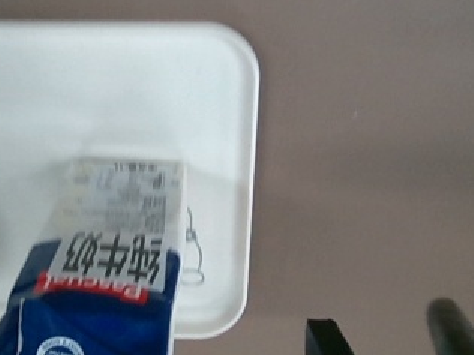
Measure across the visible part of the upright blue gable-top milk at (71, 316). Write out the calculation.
Real size: about 6.4 cm
Edge pixels: (6, 311), (173, 326)
Size in pixels = sqrt((173 - 6)^2 + (326 - 311)^2) = 168 px
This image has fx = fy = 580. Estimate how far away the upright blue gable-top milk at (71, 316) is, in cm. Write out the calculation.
Depth = focal length * real size / size in pixels = 580 * 6.4 / 168 = 22.1 cm
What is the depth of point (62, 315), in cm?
21.5
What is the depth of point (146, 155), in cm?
38.0
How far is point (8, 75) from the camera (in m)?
0.37
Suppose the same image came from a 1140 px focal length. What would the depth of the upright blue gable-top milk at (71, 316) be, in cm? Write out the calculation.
Depth = focal length * real size / size in pixels = 1140 * 6.4 / 168 = 43.4 cm
